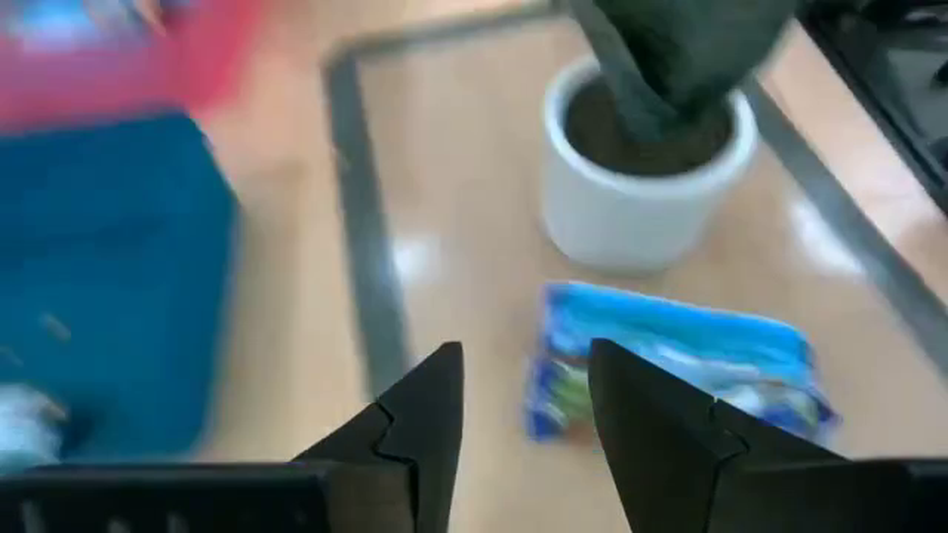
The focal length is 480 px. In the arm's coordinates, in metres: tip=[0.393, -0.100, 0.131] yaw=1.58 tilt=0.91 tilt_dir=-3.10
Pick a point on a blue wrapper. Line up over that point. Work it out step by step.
Blue wrapper: at (738, 354)
Going straight down, the gripper lands at: (510, 468)
Offset right in the picture ≈ 0.105 m
Offset up in the picture ≈ 0.044 m
Picture right, in the arm's axes = (cos(yaw), sin(yaw)) = (cos(1.58), sin(1.58)) = (-0.009, 1.000)
Picture up, in the arm's axes = (-sin(yaw), cos(yaw)) = (-1.000, -0.009)
Move = offset right × picture right + offset up × picture up = 0.105 × (-0.009, 1.000) + 0.044 × (-1.000, -0.009) = (-0.045, 0.105) m
Target = tip + move = (0.393, -0.100) + (-0.045, 0.105) = (0.348, 0.005) m
Length of the move = √((-0.045)² + 0.105²) = 0.114 m
Lined up already (within 0.02 m)? 0.114 ≥ 0.02, so no
